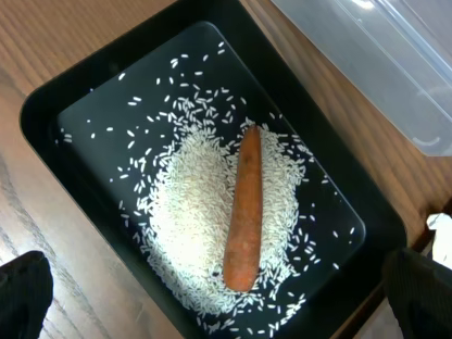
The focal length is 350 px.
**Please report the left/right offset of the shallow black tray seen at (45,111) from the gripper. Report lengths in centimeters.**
Should be 12.4 centimeters to the left.

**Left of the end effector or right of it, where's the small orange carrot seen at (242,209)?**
Easy: right.

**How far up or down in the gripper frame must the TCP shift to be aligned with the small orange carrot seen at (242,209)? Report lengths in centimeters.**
Move 9.3 centimeters down.

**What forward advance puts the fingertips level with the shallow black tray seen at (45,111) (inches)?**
About 6.7 inches along the axis.

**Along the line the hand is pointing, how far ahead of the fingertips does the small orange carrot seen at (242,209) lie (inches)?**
Close to 6.0 inches.

